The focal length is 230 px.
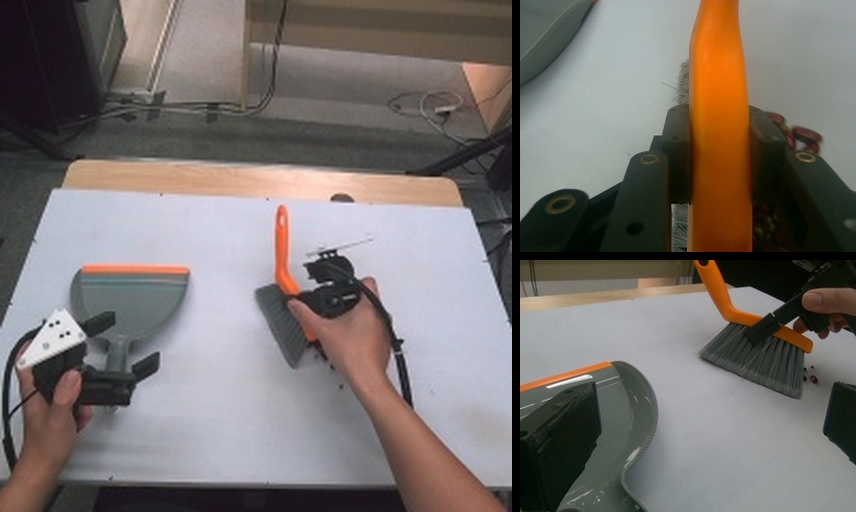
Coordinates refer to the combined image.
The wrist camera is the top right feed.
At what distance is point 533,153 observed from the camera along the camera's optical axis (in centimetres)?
19.5

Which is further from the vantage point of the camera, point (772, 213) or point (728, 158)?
point (772, 213)

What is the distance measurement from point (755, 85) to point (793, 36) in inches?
1.59

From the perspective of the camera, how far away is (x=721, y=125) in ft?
0.261

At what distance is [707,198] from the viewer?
79 millimetres

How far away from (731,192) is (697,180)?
12 mm

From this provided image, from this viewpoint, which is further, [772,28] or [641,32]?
[641,32]

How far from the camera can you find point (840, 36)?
13.4 cm

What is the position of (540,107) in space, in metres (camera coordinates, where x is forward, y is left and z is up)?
(0.204, 0.129, 0.016)

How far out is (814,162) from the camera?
0.225 ft

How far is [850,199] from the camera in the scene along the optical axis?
0.172 feet

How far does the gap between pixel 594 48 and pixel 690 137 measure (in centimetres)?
15.6

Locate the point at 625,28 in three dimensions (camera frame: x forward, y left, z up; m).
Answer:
(0.191, 0.052, 0.081)

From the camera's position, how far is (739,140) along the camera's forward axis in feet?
0.265

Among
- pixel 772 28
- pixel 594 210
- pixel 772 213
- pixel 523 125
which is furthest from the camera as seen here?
pixel 523 125

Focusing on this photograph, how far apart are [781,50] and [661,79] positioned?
0.084m

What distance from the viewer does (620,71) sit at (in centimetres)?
18.4
